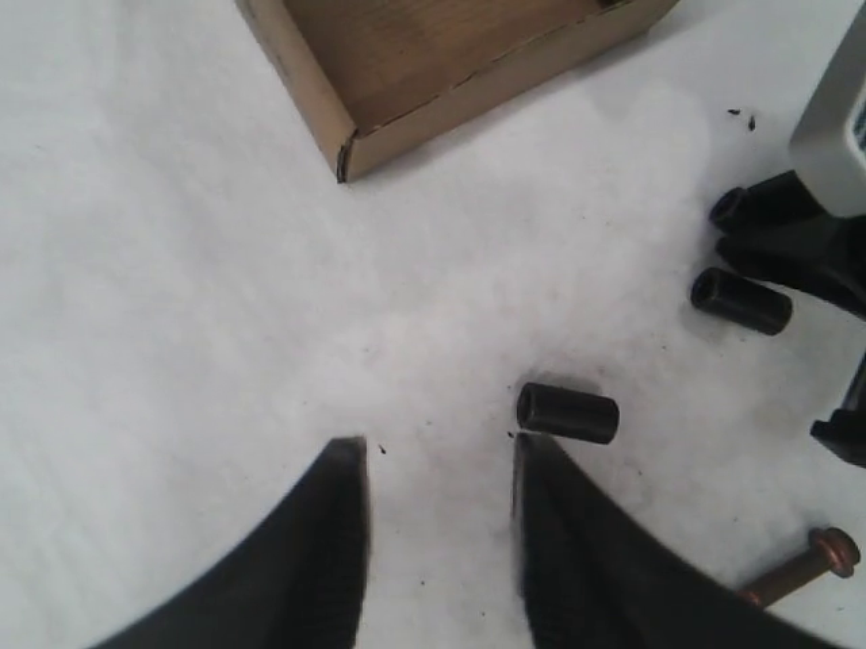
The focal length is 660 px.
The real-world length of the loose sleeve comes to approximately 0.039 m.
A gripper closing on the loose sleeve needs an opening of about 0.018 m.
